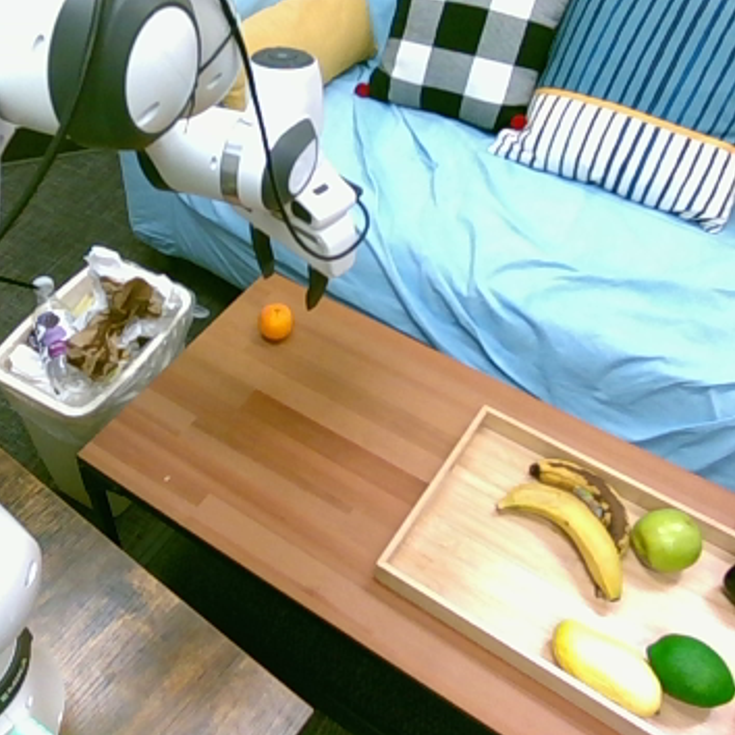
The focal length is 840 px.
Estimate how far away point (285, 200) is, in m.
0.87
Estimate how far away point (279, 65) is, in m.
0.86
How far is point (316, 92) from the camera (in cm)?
88.8
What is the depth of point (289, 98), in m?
0.86
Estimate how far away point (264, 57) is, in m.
0.88
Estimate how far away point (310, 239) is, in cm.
100.8
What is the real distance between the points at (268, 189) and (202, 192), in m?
0.08
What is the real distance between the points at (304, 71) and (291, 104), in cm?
3.7
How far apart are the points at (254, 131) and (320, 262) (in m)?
0.22
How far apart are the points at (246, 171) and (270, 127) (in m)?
0.05
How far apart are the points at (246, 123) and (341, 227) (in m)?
0.18
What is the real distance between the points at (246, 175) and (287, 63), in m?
0.13
